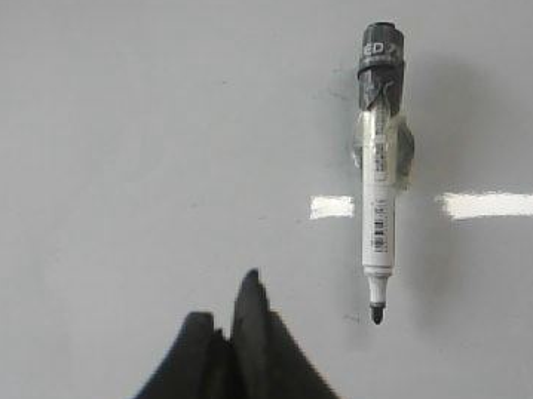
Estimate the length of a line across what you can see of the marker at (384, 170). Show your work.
True size ~ 12.9 cm
Edges: (384, 22), (384, 312)
Size in the image = 312 - 22 = 290 px
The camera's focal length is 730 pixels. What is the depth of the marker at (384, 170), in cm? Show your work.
Depth = focal length * true size / size in the image = 730 * 12.9 / 290 = 32.5 cm
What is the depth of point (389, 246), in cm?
32.8
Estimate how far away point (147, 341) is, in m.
0.35
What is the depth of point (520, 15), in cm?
35.9
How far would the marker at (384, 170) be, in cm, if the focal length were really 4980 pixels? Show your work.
Depth = focal length * true size / size in the image = 4980 * 12.9 / 290 = 221.5 cm
